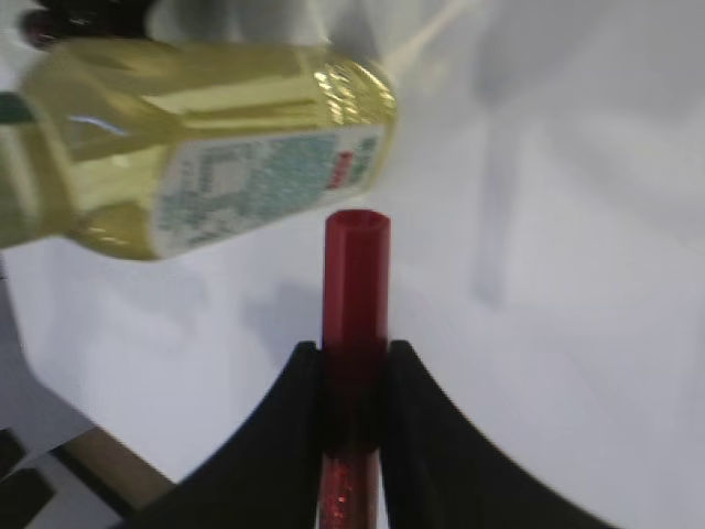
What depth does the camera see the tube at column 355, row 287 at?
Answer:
Around 99 mm.
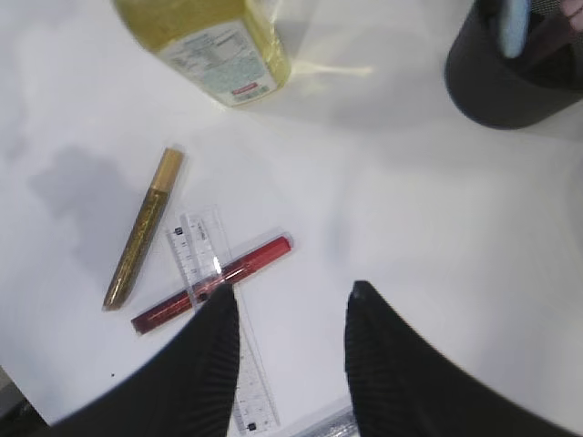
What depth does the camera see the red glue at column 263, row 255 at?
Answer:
Around 314 mm.
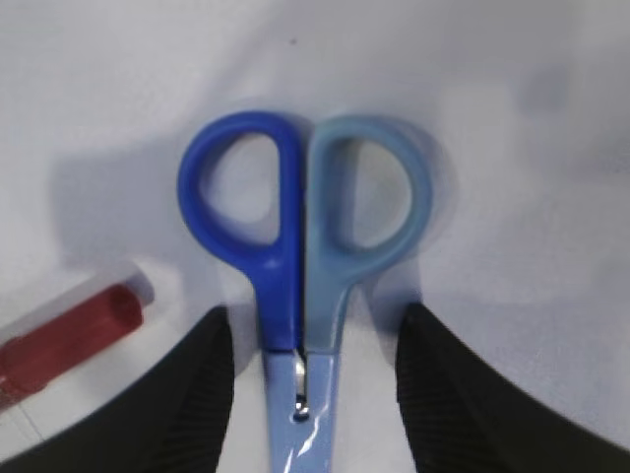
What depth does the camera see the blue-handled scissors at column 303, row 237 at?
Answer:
Around 105 mm.
